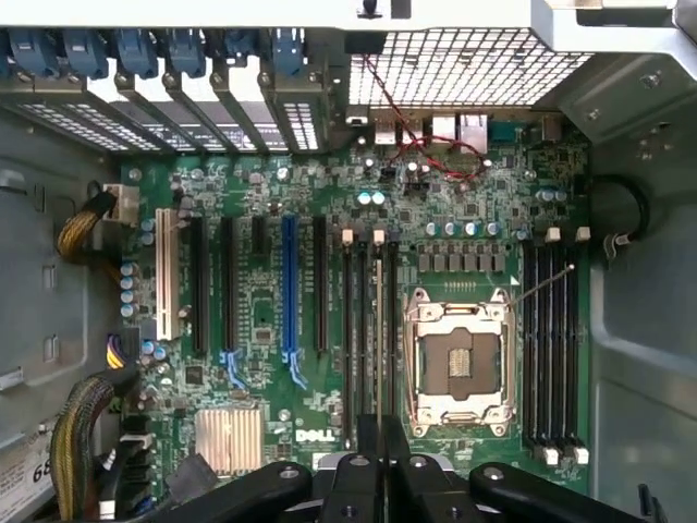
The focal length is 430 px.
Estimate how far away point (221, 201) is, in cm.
29.5
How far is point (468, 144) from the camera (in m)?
0.267
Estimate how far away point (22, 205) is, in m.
0.212
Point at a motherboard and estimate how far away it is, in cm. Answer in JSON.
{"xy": [306, 293], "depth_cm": 29.6}
